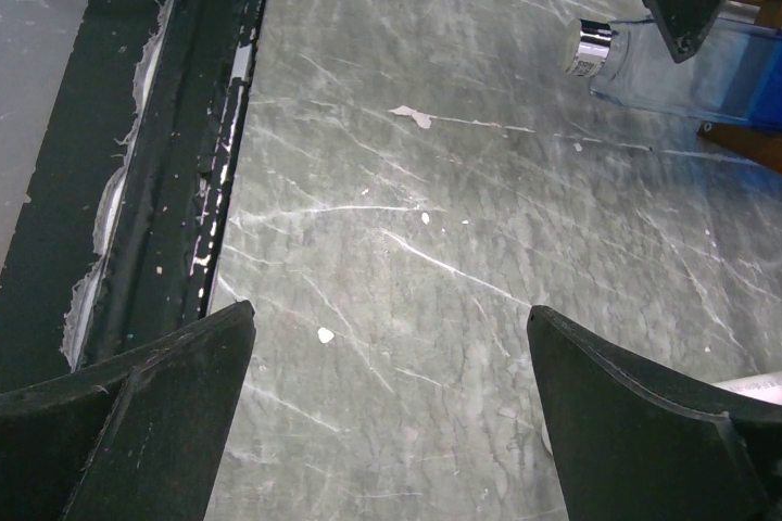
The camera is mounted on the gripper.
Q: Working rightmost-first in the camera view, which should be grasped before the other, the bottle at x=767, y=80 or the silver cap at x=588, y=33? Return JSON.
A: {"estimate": "the bottle"}
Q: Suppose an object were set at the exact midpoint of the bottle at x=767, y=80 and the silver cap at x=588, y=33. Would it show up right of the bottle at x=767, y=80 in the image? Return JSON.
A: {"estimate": "no"}
